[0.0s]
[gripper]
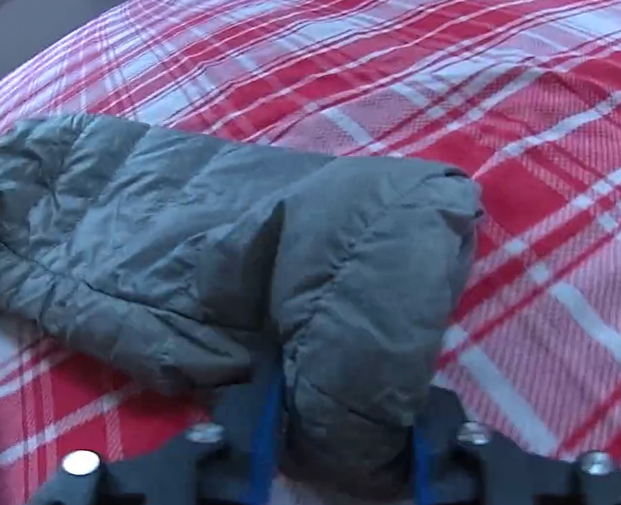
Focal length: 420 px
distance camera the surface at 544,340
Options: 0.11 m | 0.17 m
0.11 m
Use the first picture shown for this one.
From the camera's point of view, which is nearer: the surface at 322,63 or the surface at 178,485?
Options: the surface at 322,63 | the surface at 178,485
the surface at 178,485
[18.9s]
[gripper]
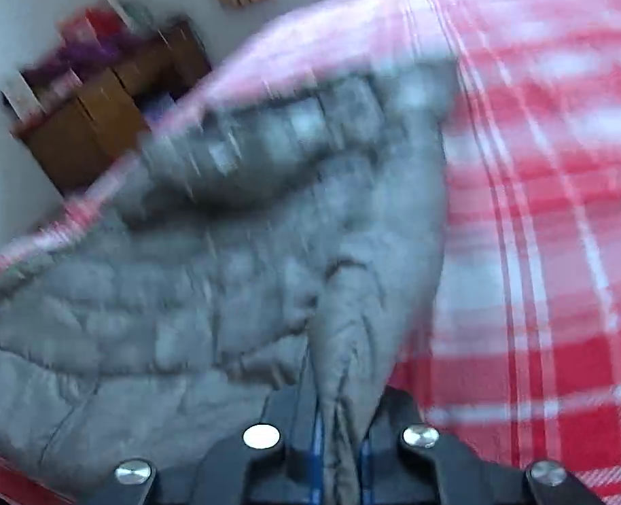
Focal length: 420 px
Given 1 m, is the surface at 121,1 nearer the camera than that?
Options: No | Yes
No
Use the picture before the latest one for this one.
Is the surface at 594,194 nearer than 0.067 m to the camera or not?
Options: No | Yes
No
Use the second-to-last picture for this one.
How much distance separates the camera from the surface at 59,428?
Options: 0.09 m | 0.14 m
0.14 m
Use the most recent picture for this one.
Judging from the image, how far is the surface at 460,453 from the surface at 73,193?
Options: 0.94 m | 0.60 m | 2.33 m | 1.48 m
2.33 m
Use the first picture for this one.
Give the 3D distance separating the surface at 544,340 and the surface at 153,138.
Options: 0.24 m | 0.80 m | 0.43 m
0.24 m
